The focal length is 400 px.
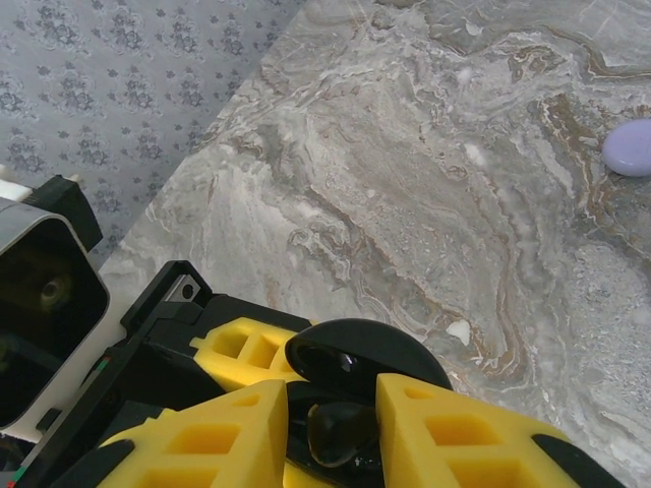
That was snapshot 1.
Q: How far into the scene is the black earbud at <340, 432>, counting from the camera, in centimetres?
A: 9.0 centimetres
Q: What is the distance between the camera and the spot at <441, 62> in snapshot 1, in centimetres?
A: 47.2 centimetres
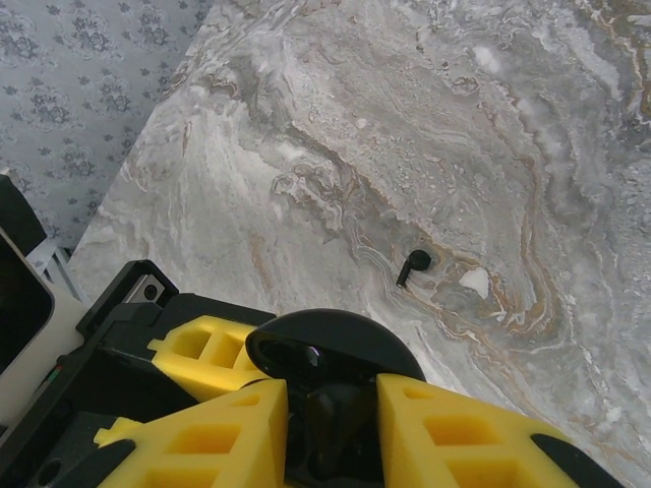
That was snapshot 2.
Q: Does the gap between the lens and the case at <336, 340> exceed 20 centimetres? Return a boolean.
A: False
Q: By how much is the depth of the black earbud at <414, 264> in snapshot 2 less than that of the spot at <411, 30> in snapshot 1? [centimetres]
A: 22.5 centimetres
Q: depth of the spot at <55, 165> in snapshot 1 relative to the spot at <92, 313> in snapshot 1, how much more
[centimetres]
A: 47.6 centimetres
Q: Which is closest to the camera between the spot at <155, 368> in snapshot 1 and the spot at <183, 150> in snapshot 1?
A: The spot at <155, 368> in snapshot 1
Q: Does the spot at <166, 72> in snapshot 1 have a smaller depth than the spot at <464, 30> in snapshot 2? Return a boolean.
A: False
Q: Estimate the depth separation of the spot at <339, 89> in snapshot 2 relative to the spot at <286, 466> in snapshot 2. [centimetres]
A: 30.1 centimetres
